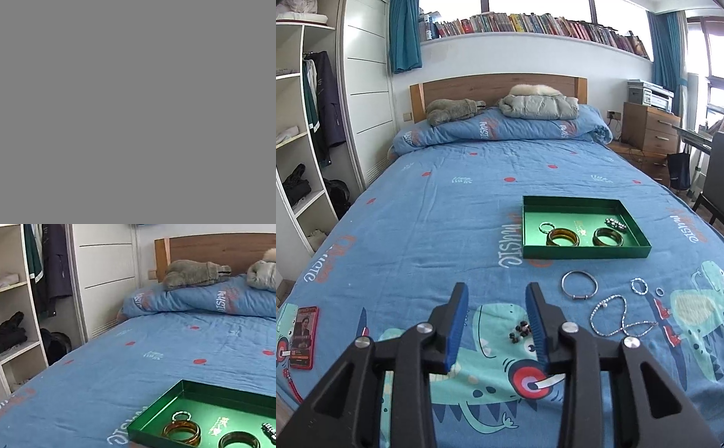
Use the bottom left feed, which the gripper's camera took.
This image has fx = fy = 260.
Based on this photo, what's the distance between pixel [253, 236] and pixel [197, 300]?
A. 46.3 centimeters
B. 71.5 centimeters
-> B. 71.5 centimeters
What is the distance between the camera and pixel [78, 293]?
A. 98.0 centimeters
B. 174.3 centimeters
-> B. 174.3 centimeters
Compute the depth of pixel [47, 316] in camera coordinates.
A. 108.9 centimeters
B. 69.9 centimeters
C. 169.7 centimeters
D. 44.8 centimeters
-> C. 169.7 centimeters
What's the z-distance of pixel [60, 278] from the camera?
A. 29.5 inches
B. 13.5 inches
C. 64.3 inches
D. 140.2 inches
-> C. 64.3 inches
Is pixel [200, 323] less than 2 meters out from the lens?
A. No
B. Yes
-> B. Yes
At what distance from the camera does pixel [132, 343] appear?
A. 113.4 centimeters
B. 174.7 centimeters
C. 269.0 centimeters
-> A. 113.4 centimeters
